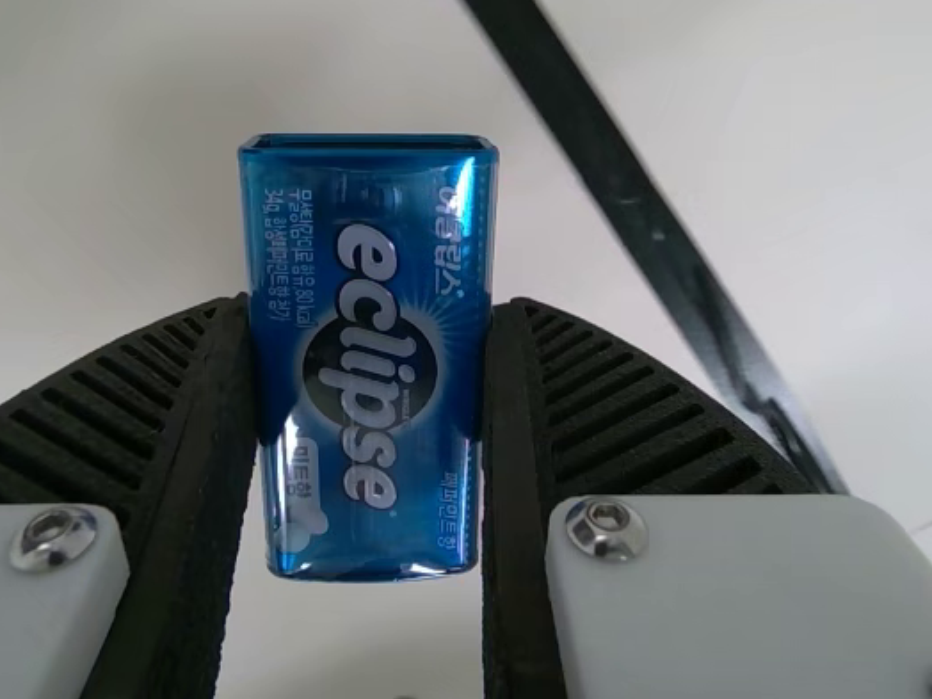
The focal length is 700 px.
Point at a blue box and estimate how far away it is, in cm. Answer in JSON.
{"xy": [369, 228], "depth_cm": 10.3}
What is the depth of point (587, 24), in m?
0.206
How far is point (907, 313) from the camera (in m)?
0.209
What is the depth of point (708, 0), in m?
0.202
